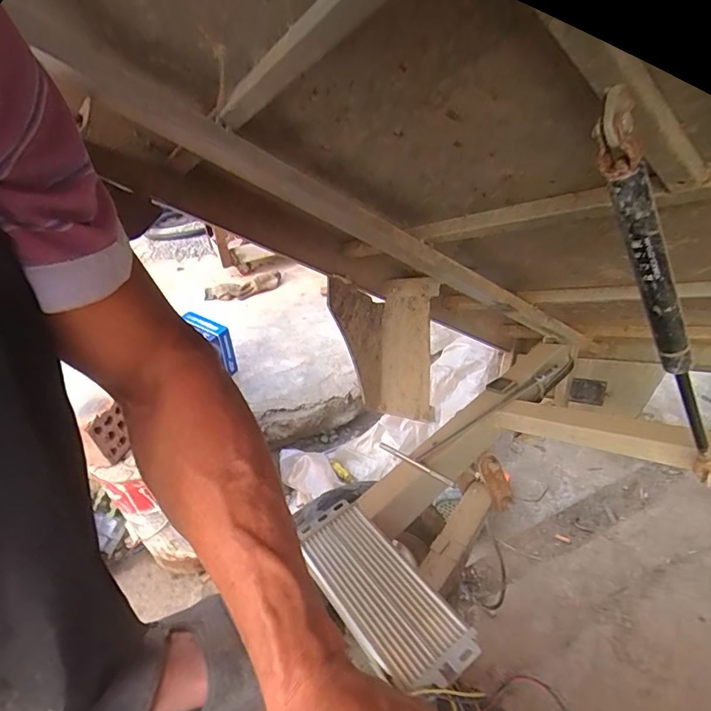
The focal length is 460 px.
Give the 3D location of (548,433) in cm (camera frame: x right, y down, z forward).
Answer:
(26.5, 10.7, 62.3)

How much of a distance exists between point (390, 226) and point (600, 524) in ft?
3.173

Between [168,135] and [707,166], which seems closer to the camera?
[707,166]

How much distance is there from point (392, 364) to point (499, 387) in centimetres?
17.6

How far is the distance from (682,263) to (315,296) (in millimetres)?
1342

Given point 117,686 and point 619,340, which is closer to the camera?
point 117,686

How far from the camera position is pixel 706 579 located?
0.955 meters

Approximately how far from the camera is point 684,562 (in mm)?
996

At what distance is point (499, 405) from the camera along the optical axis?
686 mm

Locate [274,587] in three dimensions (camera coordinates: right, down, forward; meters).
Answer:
(-0.048, 0.139, 0.271)

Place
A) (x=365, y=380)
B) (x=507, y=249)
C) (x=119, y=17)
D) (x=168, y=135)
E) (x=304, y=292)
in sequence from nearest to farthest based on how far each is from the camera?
(x=119, y=17), (x=168, y=135), (x=507, y=249), (x=365, y=380), (x=304, y=292)

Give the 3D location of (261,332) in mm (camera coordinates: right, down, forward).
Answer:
(-330, -79, 1603)

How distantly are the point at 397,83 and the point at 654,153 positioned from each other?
7.35 inches

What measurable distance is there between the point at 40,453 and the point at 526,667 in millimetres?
929

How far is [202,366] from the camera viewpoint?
0.327m

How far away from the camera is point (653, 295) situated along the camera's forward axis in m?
0.335

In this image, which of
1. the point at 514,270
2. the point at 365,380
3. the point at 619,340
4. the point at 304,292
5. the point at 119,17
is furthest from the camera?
the point at 304,292

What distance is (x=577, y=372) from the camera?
904 mm

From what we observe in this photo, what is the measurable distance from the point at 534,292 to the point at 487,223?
273 mm

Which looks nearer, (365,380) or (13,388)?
(13,388)

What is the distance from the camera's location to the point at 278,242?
655mm

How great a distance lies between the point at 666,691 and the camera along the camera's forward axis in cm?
77.1

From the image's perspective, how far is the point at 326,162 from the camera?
1.590 ft
